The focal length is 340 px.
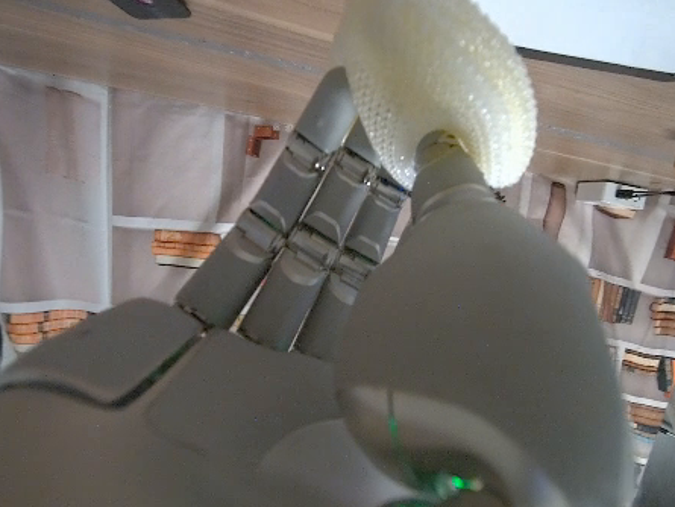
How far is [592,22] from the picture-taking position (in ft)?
0.815

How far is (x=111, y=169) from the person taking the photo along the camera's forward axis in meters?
0.602

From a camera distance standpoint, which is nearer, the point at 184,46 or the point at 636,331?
the point at 184,46

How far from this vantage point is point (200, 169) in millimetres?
637

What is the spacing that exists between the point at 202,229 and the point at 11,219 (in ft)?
0.984

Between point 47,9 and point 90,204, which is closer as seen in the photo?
point 47,9

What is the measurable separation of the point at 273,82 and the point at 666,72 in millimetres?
403

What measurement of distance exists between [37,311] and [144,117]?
0.371 m

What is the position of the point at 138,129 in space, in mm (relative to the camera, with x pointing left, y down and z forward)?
(349, -199, 603)

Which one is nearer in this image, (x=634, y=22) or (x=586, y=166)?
(x=634, y=22)

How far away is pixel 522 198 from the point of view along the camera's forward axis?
2.700ft

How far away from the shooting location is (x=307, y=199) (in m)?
0.110

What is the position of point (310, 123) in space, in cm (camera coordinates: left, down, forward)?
(0.9, -3.8, 11.0)

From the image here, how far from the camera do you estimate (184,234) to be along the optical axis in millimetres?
647

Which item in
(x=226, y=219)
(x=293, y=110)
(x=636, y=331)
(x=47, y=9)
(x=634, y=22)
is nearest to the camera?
(x=634, y=22)

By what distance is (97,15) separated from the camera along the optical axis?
0.335 m

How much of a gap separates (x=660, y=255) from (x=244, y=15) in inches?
44.09

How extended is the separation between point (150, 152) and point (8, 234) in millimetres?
263

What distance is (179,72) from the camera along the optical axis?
0.455m

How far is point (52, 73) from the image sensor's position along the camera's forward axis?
0.533 metres

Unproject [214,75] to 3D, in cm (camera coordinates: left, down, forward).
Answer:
(16.0, -21.3, 45.1)

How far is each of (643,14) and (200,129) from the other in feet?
1.982

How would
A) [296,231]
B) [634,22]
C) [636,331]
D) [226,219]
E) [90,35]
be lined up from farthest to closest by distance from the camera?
[636,331]
[226,219]
[90,35]
[634,22]
[296,231]
